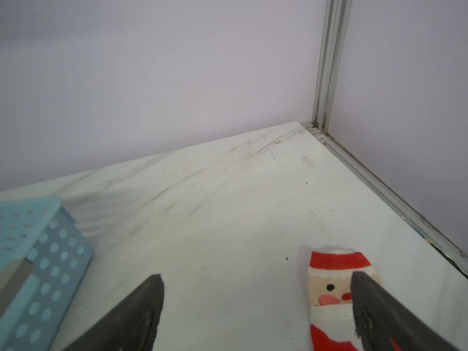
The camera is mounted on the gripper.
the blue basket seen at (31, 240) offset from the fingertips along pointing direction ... 5.9 cm.
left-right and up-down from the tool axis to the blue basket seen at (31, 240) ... Left: 18.8 cm, down: 3.4 cm.
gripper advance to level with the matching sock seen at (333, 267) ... 8.0 cm.
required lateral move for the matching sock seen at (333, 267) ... Right.
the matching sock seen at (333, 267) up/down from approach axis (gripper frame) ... Down: 8.7 cm.
